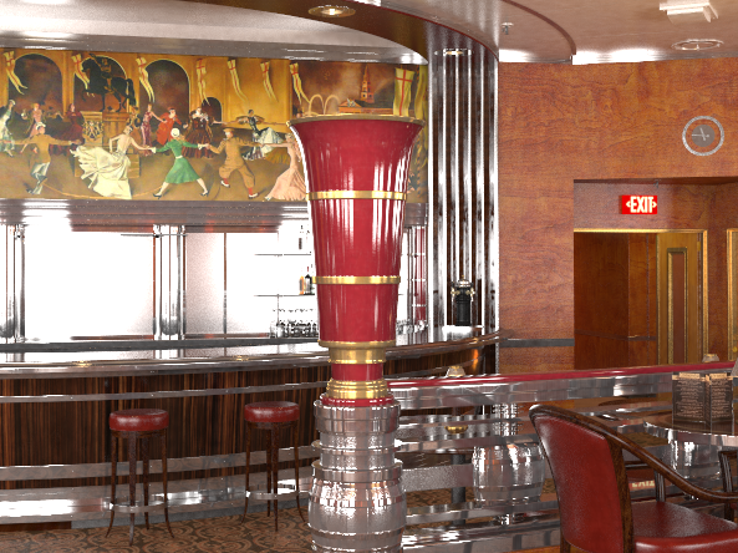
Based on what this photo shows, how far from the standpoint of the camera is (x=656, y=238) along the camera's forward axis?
40.1 feet

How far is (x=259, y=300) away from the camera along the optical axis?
34.2 feet

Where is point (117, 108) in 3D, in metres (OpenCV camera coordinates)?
(-2.25, -1.50, 9.93)

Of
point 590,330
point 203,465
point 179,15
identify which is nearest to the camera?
point 203,465

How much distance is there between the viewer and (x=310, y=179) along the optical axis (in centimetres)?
299

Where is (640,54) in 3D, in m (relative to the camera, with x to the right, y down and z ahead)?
(2.55, -2.09, 10.27)

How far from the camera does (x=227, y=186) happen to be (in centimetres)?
1013

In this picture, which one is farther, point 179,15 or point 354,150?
point 179,15

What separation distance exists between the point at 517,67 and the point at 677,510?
745 cm

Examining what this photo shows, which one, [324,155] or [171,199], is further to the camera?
[171,199]

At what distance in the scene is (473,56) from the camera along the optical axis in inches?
396

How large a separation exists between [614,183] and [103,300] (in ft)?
16.8

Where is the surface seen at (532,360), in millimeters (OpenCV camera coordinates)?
(1551, 798, 10473)

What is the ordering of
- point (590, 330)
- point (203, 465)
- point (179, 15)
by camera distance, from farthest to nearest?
point (590, 330)
point (179, 15)
point (203, 465)

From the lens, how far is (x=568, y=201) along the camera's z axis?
415 inches

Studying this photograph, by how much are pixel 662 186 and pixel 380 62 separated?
3219mm

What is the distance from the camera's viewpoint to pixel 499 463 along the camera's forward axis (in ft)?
11.6

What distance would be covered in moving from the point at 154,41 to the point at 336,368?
7517mm

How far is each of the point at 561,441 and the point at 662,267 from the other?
9312mm

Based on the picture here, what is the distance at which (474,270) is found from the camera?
409 inches

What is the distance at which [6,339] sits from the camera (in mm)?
9741

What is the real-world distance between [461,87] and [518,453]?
722cm

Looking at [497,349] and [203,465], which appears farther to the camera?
[497,349]
